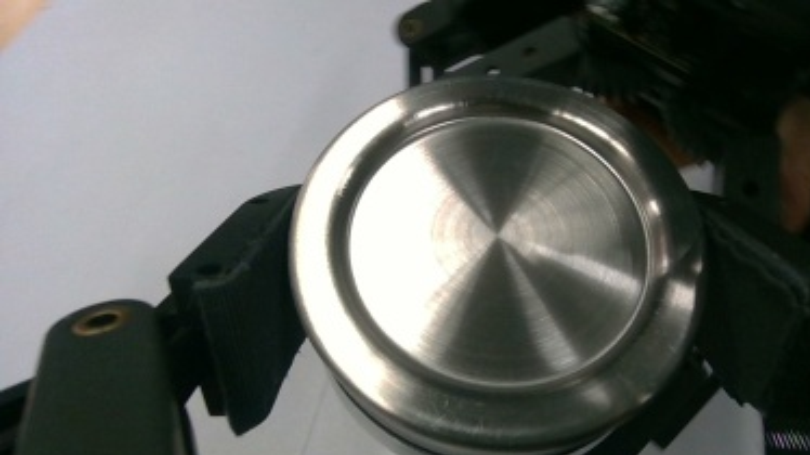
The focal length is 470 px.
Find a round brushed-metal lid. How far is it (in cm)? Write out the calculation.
Location: (494, 241)
Edge pixels: (293, 270), (698, 270)
Size in pixels = 698 - 293 = 405 px
Actual size ≈ 6.9 cm
Depth = focal length · actual size / size in pixels = 470 · 6.9 / 405 = 8.0 cm
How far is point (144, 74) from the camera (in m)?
0.32
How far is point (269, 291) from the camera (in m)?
0.08
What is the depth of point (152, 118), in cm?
29.6
